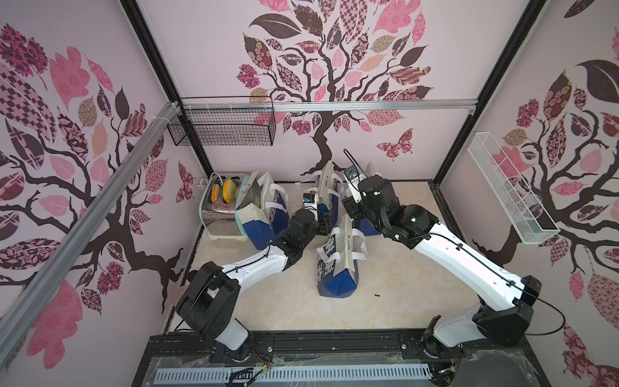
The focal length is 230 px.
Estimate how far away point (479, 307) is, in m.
0.514
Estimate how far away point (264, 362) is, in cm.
71.8
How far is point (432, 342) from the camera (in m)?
0.654
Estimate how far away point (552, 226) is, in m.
0.662
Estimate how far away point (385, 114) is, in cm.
99.8
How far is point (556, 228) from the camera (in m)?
0.656
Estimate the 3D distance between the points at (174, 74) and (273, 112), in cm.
37.1
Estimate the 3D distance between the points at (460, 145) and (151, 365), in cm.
144.6
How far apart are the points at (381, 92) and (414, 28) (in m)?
0.218
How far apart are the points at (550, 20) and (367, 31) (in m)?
0.539
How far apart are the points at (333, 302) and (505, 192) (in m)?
0.723
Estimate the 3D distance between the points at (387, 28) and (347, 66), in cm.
16.4
